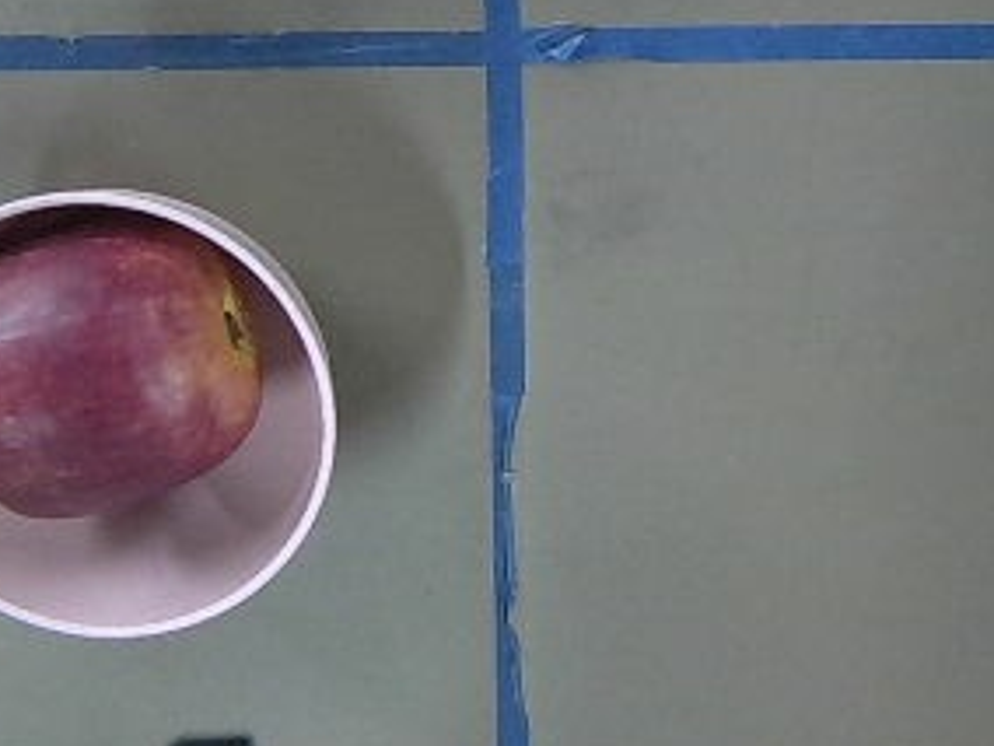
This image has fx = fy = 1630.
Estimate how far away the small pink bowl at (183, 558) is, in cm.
42.9
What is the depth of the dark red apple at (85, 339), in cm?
40.9
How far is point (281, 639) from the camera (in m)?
0.48
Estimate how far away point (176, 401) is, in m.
0.40
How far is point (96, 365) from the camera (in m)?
0.40
